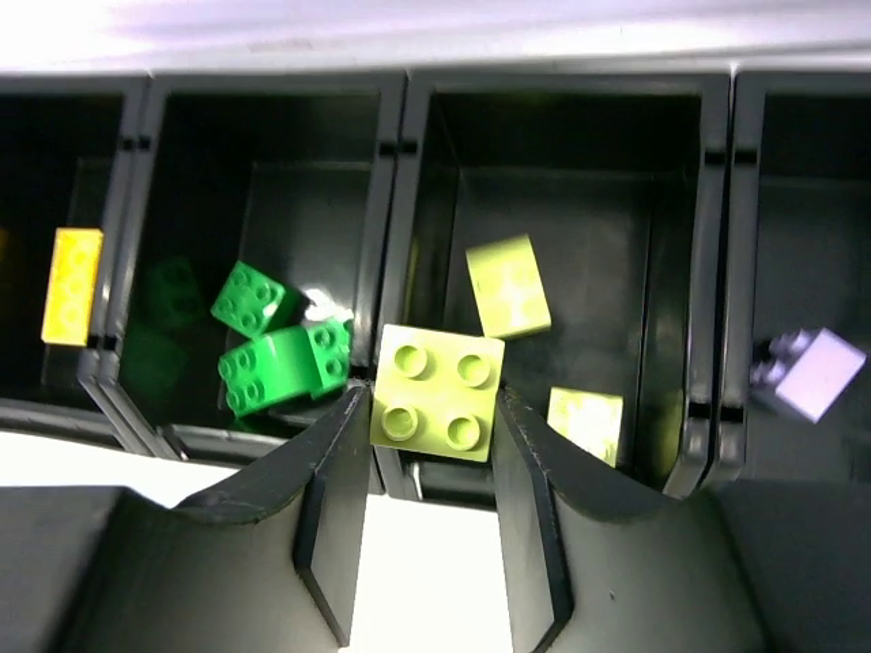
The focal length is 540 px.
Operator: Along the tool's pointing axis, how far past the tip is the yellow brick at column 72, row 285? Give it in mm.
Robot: 126 millimetres
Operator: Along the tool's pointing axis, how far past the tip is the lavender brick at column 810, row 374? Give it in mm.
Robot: 41 millimetres
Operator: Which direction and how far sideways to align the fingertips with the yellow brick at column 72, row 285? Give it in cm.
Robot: Left: 19.9 centimetres
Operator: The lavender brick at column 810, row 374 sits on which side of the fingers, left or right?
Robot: Right
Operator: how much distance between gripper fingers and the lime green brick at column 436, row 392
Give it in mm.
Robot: 12 millimetres
